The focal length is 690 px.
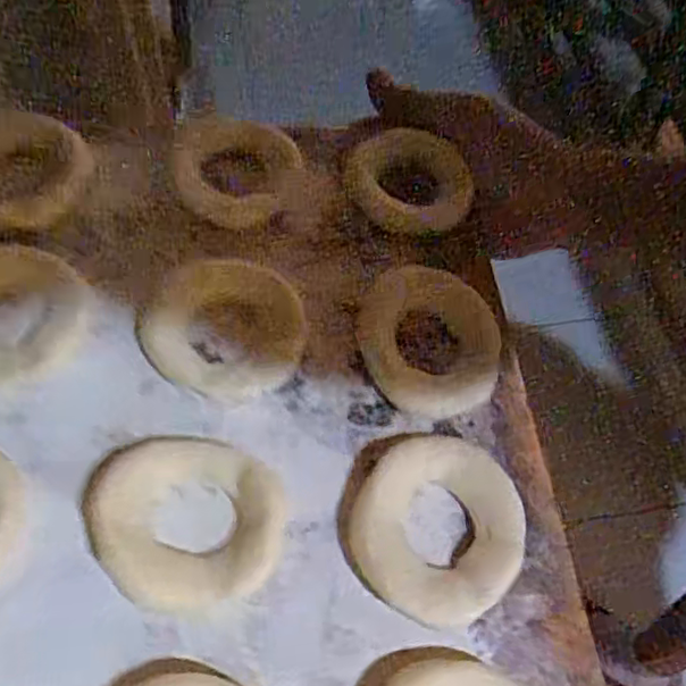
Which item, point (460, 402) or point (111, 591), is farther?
point (460, 402)

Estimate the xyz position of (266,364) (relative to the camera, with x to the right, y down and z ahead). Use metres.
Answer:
(-0.031, 0.008, 0.278)

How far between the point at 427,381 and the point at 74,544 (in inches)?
5.70

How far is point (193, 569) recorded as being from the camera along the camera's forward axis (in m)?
0.237

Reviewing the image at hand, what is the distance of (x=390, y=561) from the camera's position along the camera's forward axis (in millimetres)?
237

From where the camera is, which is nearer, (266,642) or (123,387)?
(266,642)

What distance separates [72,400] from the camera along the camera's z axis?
0.843ft

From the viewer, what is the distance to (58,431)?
25.2 cm

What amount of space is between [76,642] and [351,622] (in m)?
0.090

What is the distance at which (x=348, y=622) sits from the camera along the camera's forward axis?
0.237 meters

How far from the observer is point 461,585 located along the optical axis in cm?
23.7

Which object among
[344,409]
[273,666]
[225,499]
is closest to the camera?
[273,666]

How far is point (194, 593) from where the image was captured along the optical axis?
232mm

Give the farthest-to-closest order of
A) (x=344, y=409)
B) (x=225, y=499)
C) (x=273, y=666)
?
(x=344, y=409) > (x=225, y=499) > (x=273, y=666)

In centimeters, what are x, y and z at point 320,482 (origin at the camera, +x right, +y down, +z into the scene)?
(-0.8, 5.2, 26.1)

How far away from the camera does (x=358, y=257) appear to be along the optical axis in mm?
309

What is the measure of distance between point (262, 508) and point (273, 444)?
0.101 feet

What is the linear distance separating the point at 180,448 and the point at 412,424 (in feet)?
0.297

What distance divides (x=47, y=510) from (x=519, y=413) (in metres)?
0.184

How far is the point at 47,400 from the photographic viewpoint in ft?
0.838

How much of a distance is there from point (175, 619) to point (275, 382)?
0.308 feet

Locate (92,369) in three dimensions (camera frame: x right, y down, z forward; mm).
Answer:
(-95, 10, 263)
